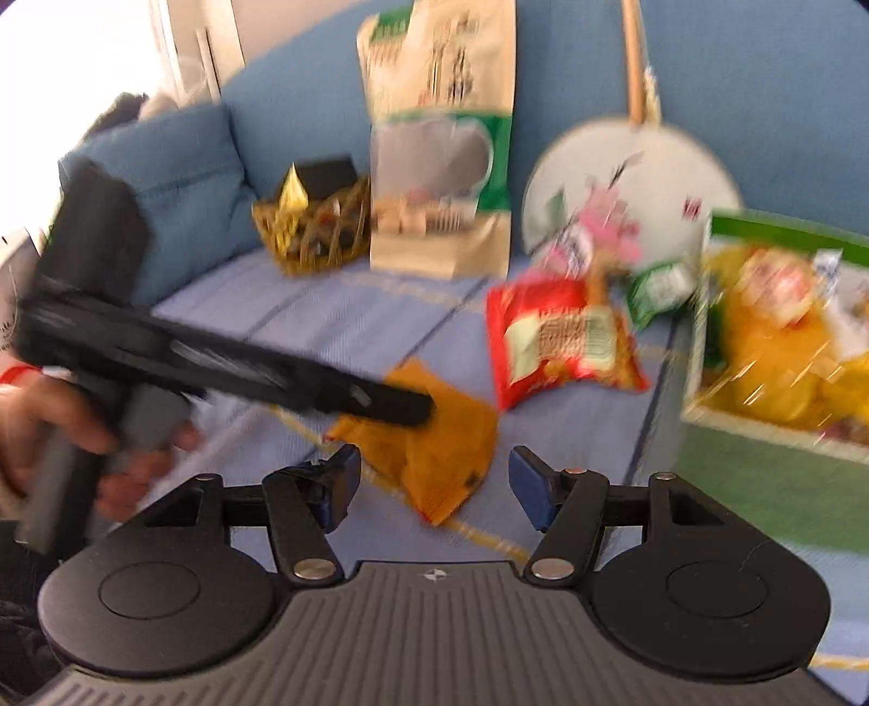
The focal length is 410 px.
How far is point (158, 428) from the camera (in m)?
0.141
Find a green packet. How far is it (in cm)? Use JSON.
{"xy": [662, 288], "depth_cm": 24.0}
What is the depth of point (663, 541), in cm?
5.9
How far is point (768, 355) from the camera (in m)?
0.107
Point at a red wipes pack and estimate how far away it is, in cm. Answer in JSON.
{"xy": [547, 336], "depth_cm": 21.8}
